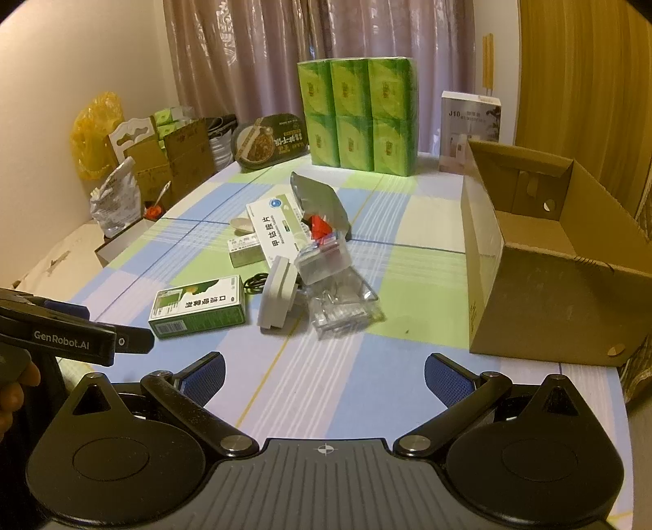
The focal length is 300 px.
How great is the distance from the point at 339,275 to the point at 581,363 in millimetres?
294

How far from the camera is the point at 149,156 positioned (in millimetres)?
1107

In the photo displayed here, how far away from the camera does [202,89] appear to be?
62.78 inches

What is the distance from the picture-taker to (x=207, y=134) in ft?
4.539

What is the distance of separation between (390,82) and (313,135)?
23.0cm

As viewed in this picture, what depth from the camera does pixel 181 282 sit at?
411mm

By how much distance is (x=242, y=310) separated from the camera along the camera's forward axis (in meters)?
0.328

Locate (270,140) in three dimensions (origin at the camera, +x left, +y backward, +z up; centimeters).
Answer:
(13.5, -70.7, 35.9)

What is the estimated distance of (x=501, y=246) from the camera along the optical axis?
0.205 m

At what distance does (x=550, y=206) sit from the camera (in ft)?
1.425

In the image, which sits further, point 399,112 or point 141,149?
point 141,149

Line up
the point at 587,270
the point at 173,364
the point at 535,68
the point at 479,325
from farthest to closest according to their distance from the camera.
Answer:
1. the point at 535,68
2. the point at 173,364
3. the point at 479,325
4. the point at 587,270

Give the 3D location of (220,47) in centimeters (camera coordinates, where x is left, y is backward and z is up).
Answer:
(62.2, -135.0, 140.4)

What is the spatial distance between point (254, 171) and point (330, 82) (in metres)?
0.294

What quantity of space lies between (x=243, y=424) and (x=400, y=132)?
0.579m

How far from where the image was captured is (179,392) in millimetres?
76

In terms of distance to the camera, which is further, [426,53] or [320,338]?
[426,53]

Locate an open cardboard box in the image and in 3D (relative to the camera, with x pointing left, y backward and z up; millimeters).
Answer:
[546,261], at (-171, -190, 17)
